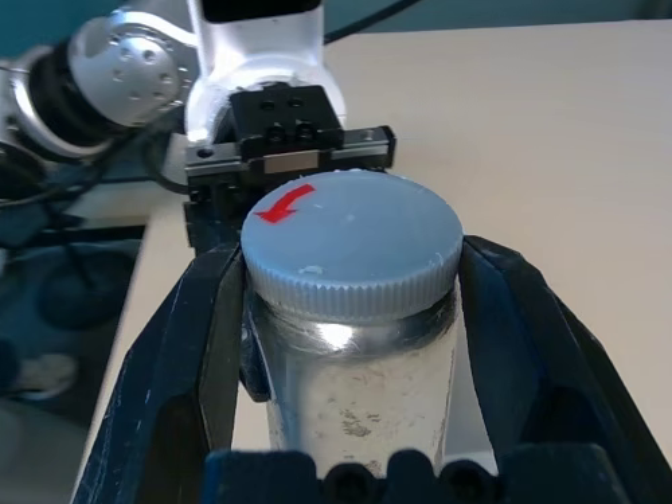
line length the spot at column 174, row 415 to the cap at column 351, row 241 (millimeters):
57
the cap at column 351, row 241 camera distance (millimeters):
118
the spot at column 32, row 34 vs the spot at column 371, row 86 nearer camera:
spot at column 371, row 86
the spot at column 346, row 265 vs the spot at column 432, row 66 closest:
spot at column 346, row 265
less depth (the spot at column 661, row 147 vs the spot at column 174, row 415):
spot at column 174, row 415
lens-to-spot at column 351, row 483 distance (millimeters):
64
measured distance the spot at column 32, row 34 to the spot at column 346, row 265 (millimeters):
1422
